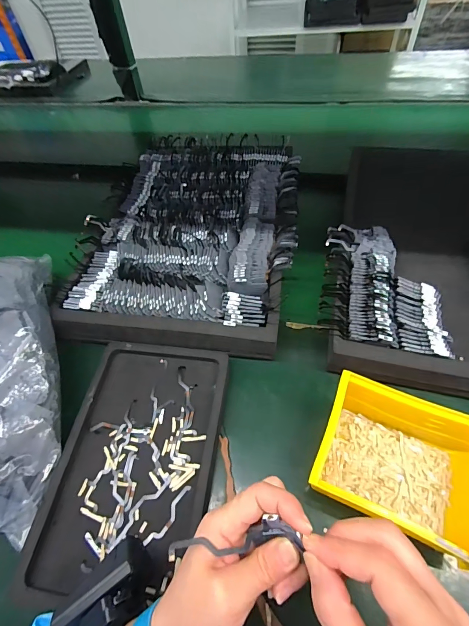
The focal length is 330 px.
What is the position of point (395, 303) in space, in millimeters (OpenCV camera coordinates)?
(183, -11, 377)

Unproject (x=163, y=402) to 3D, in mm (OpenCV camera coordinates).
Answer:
(-82, 103, 373)

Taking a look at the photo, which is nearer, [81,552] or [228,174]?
[81,552]

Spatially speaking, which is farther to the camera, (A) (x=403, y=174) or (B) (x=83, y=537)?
(A) (x=403, y=174)

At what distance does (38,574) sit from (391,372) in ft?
1.285

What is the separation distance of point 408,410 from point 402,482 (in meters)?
0.071

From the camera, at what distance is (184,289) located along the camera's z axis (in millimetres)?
433

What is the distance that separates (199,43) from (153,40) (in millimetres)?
280

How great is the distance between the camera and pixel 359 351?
1.152ft

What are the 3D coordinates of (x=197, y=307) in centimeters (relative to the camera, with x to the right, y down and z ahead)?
(-4.6, -0.7, 40.3)

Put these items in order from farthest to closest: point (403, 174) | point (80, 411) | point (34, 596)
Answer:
1. point (403, 174)
2. point (80, 411)
3. point (34, 596)

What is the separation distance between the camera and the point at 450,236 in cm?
48.9

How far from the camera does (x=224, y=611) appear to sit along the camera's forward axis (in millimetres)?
182

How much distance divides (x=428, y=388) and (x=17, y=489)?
0.437 metres

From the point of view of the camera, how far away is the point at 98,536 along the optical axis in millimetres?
307

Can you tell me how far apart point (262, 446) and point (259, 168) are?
44.8 cm

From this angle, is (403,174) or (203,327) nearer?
(203,327)

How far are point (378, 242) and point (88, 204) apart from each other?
0.826 meters

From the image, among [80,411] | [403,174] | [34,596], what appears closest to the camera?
[34,596]

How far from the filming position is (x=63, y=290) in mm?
444

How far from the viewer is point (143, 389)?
1.266ft

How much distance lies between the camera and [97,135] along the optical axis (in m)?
1.155

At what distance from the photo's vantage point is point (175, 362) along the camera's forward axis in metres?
0.401
